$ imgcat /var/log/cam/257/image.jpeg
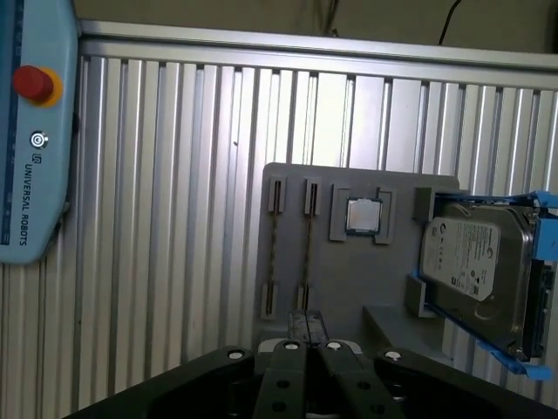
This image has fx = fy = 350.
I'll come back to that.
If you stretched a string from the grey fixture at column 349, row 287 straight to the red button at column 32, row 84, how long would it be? about 35.8 centimeters
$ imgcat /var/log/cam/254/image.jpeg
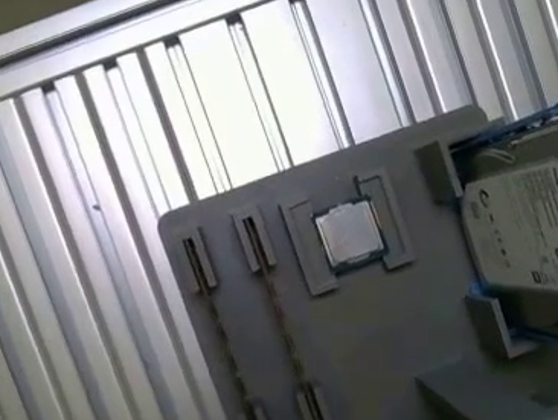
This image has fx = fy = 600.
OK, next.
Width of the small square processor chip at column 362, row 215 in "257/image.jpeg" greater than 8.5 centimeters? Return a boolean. false
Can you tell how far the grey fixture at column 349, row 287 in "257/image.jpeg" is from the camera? about 36.6 centimeters
